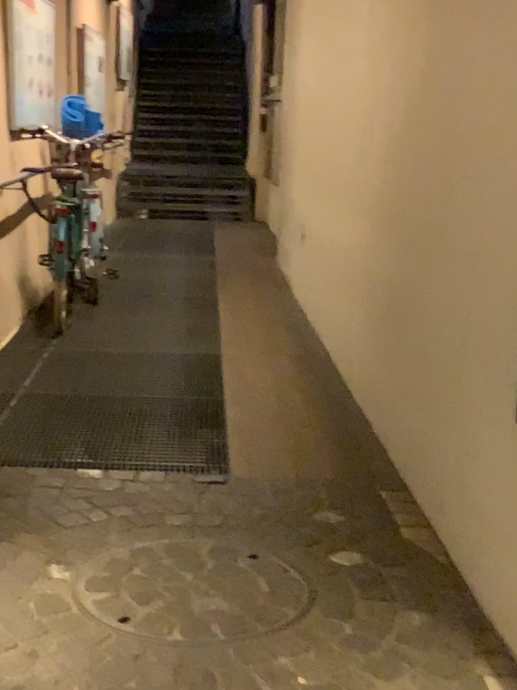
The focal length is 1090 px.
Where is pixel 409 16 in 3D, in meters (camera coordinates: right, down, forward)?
(0.56, -1.23, 4.20)

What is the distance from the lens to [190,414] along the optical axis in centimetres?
459

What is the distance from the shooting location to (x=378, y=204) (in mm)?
4653

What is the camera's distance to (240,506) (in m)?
3.58

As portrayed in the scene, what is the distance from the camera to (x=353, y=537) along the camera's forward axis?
3373 mm

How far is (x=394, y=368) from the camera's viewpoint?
427 centimetres

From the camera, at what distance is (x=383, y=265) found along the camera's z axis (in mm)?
4518

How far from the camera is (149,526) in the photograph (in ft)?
11.0

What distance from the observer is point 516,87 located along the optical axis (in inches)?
112

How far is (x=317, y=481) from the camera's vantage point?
3860 millimetres
